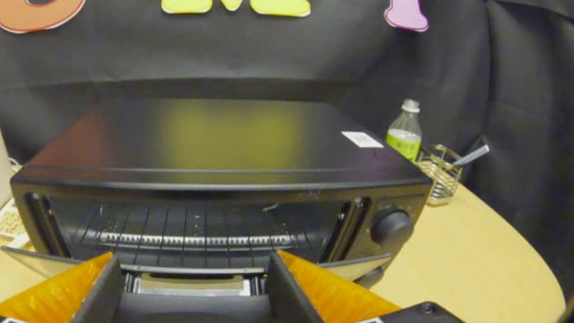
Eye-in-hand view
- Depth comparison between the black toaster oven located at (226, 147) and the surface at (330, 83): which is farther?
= surface at (330, 83)
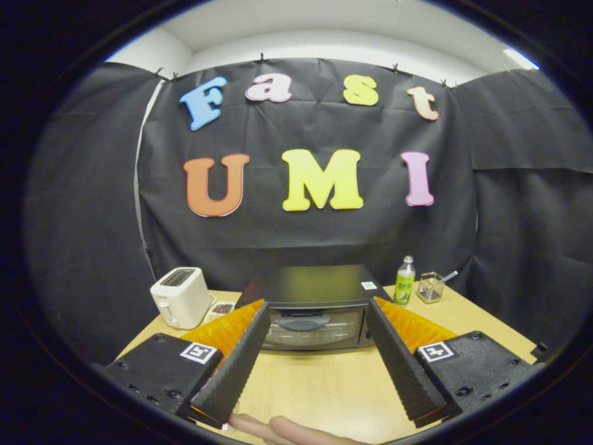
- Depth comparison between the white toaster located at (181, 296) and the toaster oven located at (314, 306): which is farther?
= white toaster
